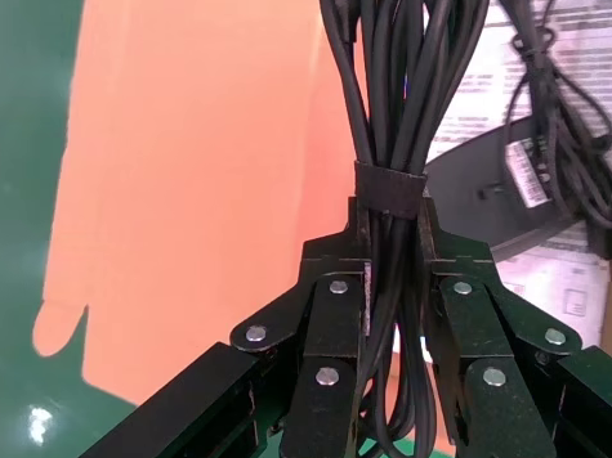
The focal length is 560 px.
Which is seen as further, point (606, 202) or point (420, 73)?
point (606, 202)

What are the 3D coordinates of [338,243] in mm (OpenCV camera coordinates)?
(8, 4, 142)

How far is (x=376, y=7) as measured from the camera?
5.50 inches

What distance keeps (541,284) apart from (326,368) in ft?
0.598

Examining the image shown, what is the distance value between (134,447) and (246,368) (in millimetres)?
22

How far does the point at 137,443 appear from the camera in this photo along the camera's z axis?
0.089 metres

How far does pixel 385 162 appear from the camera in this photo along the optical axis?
14.6 cm

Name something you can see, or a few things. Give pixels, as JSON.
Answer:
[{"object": "mouse", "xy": [496, 193]}, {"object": "data cable", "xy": [401, 84]}]

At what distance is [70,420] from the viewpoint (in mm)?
508

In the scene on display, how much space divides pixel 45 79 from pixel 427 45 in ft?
1.591

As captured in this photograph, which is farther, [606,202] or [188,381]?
[606,202]

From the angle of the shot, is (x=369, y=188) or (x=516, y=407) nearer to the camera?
(x=516, y=407)

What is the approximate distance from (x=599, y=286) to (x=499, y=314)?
0.148m

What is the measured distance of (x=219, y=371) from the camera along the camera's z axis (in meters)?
0.102

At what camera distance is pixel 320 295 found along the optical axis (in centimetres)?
12.0

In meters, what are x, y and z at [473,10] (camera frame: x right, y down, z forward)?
(0.042, -0.055, 0.136)

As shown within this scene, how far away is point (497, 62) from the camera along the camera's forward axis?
25.9 centimetres

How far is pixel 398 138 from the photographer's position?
0.142m
